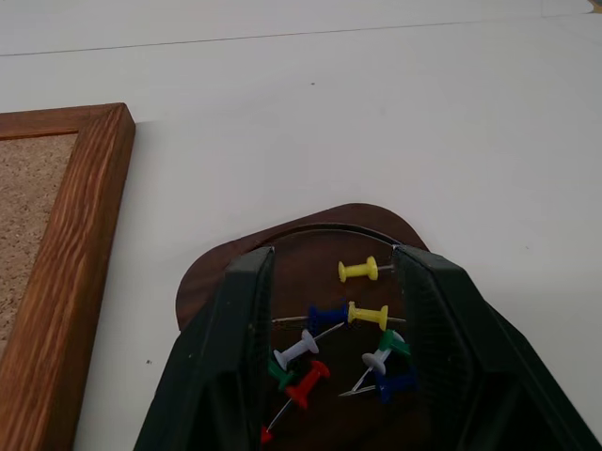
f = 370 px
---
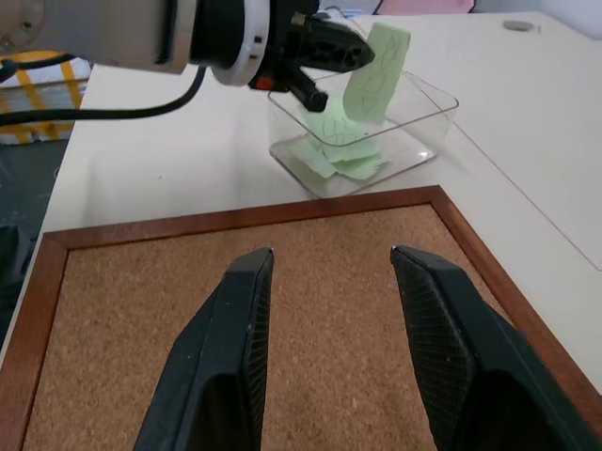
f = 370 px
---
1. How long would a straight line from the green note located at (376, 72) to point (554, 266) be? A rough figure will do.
approximately 20 centimeters
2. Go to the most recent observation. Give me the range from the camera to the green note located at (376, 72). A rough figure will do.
approximately 28 centimeters
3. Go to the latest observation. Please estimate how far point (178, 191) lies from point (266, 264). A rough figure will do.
approximately 24 centimeters
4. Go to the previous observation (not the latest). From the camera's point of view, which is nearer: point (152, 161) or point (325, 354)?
point (325, 354)
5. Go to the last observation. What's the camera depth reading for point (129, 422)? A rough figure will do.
approximately 17 centimeters
